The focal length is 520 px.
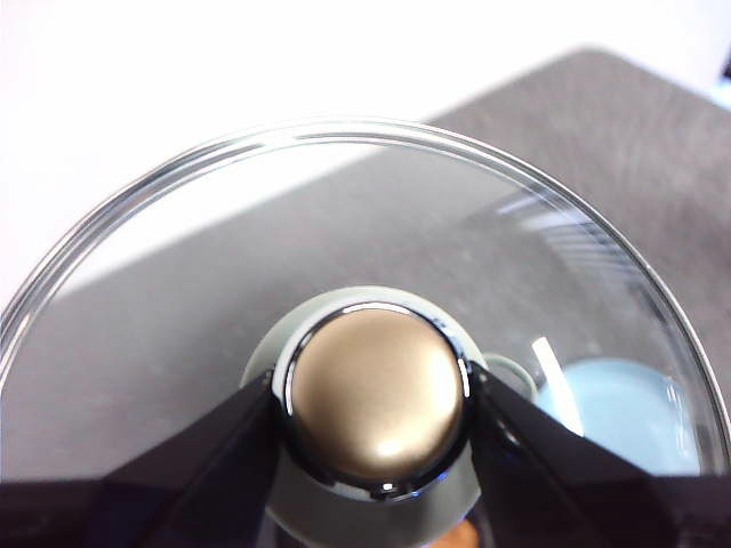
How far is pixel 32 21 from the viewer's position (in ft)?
1.686

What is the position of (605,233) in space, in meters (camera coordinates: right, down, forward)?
(0.088, -0.016, 0.198)

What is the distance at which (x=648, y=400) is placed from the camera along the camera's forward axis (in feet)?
1.816

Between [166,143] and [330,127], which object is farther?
[166,143]

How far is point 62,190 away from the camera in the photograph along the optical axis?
637 mm

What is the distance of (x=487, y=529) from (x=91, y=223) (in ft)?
1.217

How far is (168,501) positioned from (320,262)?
0.655m

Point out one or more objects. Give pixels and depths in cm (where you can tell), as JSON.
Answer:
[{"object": "plate", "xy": [604, 417], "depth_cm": 54.4}, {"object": "glass lid", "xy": [343, 206]}]

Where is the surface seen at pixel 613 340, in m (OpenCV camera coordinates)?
(0.280, 0.077, 0.608)

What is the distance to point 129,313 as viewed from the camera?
68.4 cm

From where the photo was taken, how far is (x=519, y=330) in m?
0.628

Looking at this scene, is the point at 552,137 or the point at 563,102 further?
the point at 563,102

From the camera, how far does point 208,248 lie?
0.755 metres

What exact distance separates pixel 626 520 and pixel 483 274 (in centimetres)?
63.9

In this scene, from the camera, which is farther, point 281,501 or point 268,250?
point 268,250

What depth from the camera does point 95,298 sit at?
27.78 inches

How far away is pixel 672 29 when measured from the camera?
1.168 metres
